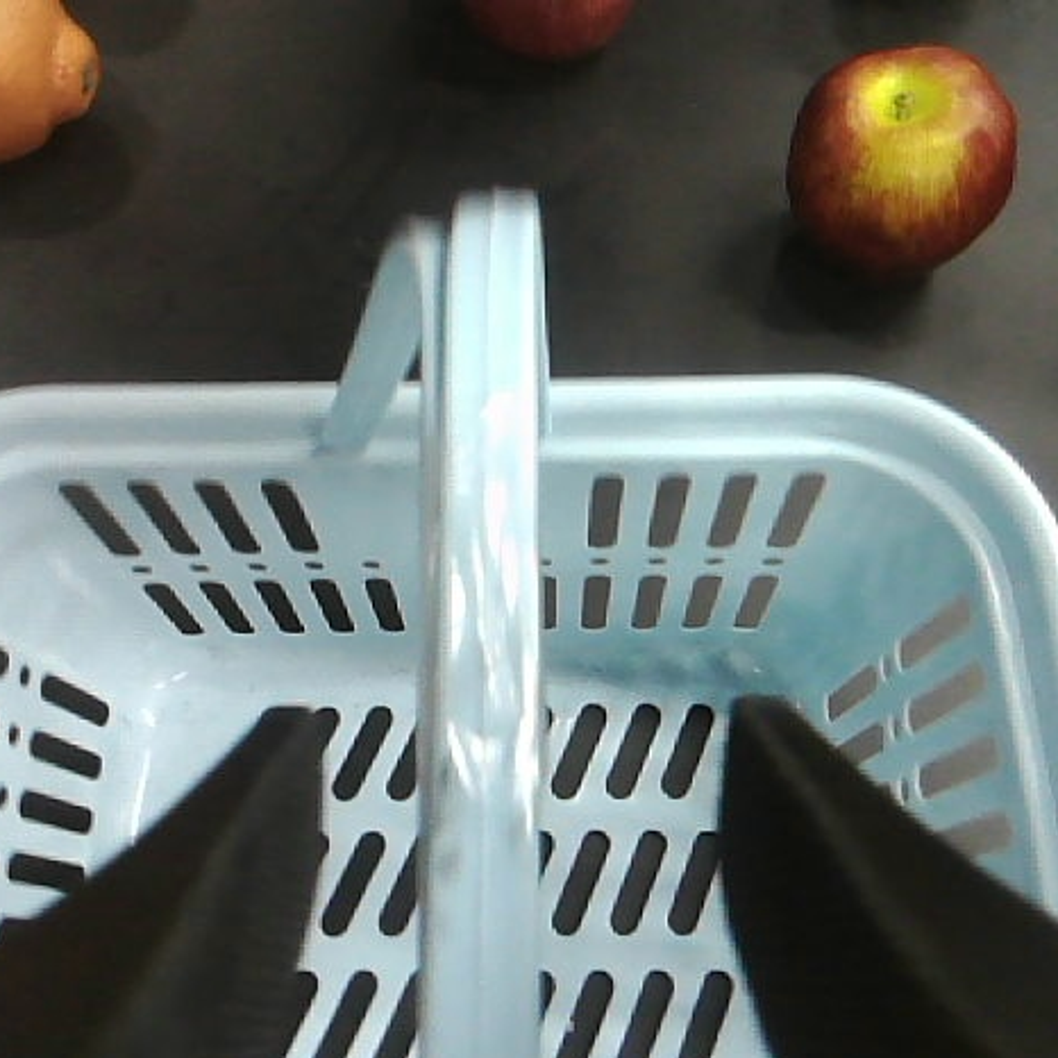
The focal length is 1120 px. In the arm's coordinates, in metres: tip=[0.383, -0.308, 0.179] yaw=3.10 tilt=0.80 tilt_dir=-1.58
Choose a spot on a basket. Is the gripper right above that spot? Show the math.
Basket: at (80, 577)
Where the gripper would land: (527, 787)
Offset right in the image ≈ -0.122 m
Offset up in the image ≈ 0.080 m
Image right, in the arm's axes = (cos(yaw), sin(yaw)) = (cos(3.10), sin(3.10)) = (-0.999, 0.042)
Image up, in the arm's axes = (-sin(yaw), cos(yaw)) = (-0.042, -0.999)
Move = offset right * image right + offset up * image up = -0.122 * (-0.999, 0.042) + 0.080 * (-0.042, -0.999) = (0.119, -0.085) m
Target = tip + move = (0.383, -0.308) + (0.119, -0.085) = (0.502, -0.393) m
Length of the move = sqrt(0.119^2 + (-0.085)^2) = 0.146 m
Lined up (within 0.02 m)? 0.146 >= 0.02, so no
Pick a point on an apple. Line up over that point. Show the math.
Apple: at (902, 148)
Where the gripper would land: (527, 787)
Offset right in the image ≈ 0.123 m
Offset up in the image ≈ 0.234 m
Image right, in the arm's axes = (cos(yaw), sin(yaw)) = (cos(3.10), sin(3.10)) = (-0.999, 0.042)
Image up, in the arm's axes = (-sin(yaw), cos(yaw)) = (-0.042, -0.999)
Move = offset right * image right + offset up * image up = 0.123 * (-0.999, 0.042) + 0.234 * (-0.042, -0.999) = (-0.133, -0.229) m
Target = tip + move = (0.383, -0.308) + (-0.133, -0.229) = (0.250, -0.537) m
Length of the move = sqrt((-0.133)^2 + (-0.229)^2) = 0.265 m
Lined up before the move (within 0.02 m)? 0.265 >= 0.02, so no
